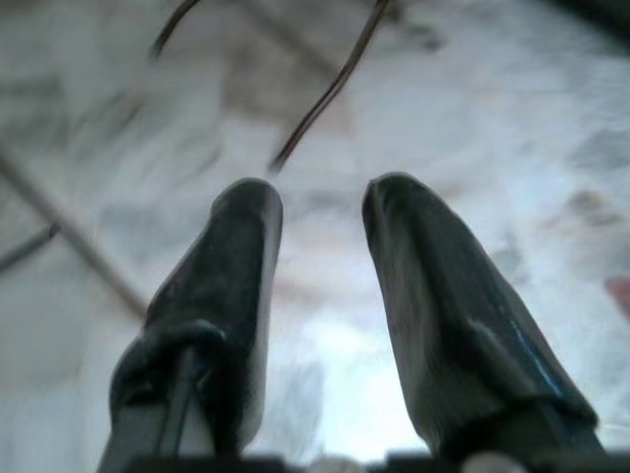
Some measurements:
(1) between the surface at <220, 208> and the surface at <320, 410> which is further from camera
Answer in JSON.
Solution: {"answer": "surface at <320, 410>"}
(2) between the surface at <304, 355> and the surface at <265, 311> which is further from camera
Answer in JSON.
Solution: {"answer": "surface at <304, 355>"}
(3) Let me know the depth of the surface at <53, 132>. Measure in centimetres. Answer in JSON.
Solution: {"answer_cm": 87}
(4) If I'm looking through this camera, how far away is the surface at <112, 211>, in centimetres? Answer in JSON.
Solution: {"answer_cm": 81}
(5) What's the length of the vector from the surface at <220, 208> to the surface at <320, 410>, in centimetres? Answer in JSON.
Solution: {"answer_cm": 69}
